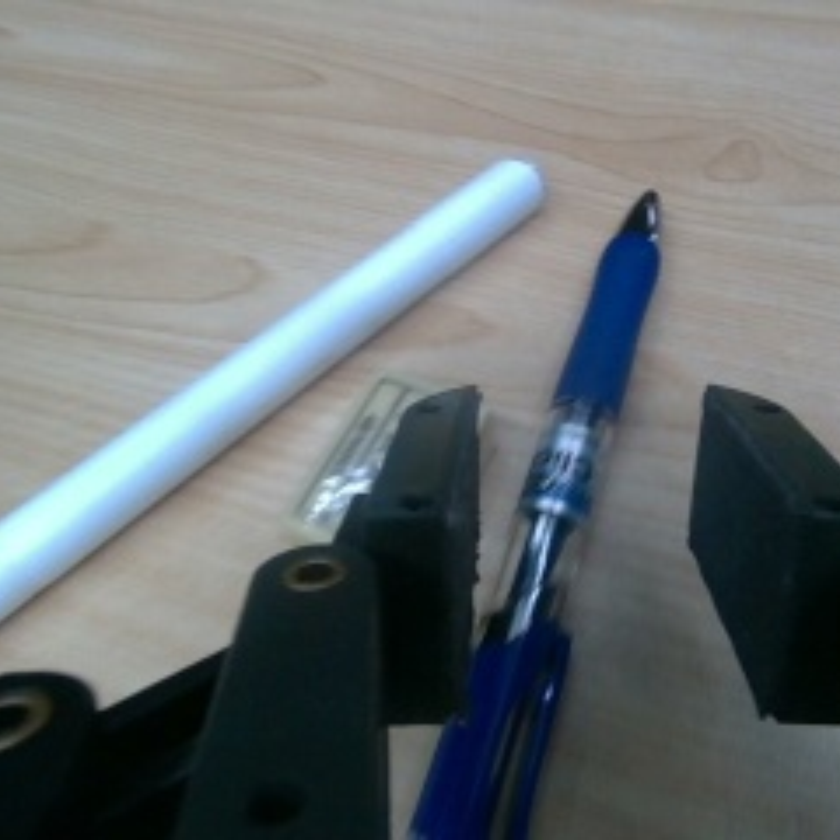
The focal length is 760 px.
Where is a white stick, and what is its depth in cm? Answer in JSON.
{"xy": [208, 421], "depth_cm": 13.1}
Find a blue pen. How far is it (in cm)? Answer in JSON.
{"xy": [586, 400], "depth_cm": 12.8}
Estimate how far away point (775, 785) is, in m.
0.105
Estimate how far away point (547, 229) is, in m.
0.160
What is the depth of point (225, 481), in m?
0.135
